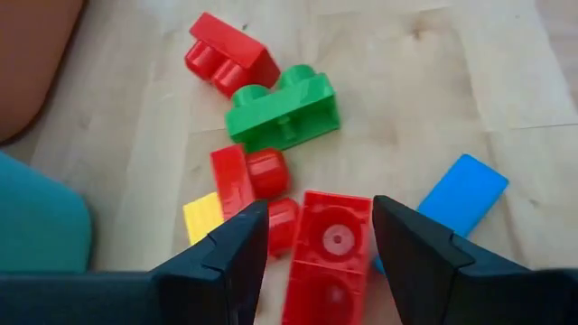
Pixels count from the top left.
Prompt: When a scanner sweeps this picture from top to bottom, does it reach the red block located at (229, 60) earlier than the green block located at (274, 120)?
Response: Yes

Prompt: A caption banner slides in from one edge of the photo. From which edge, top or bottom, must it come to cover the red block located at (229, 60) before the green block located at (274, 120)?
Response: Top

